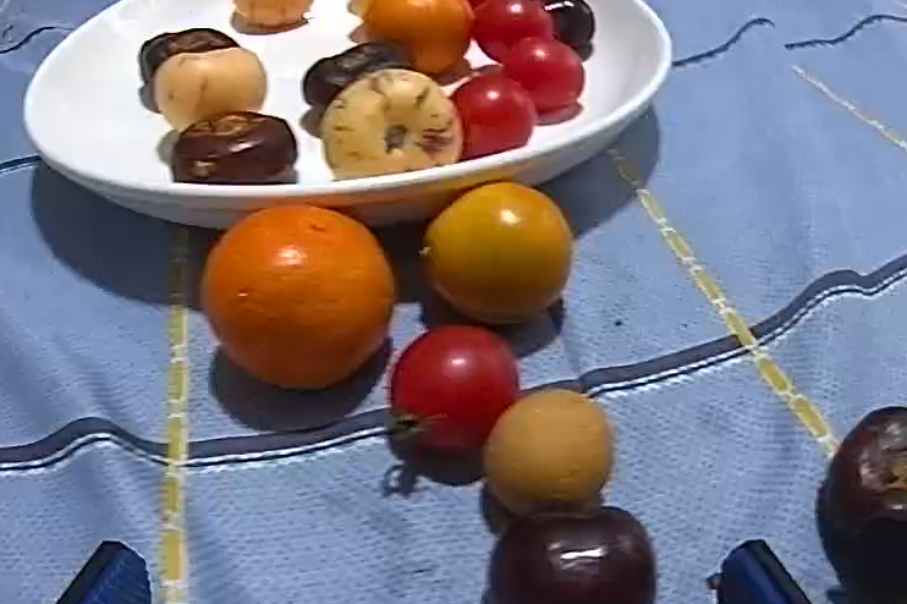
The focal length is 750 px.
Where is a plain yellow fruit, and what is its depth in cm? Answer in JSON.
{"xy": [548, 456], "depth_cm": 15.0}
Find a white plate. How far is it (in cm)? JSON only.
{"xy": [86, 114], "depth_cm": 26.6}
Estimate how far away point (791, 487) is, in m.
0.16
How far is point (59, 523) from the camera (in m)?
0.16
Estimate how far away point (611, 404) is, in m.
0.19
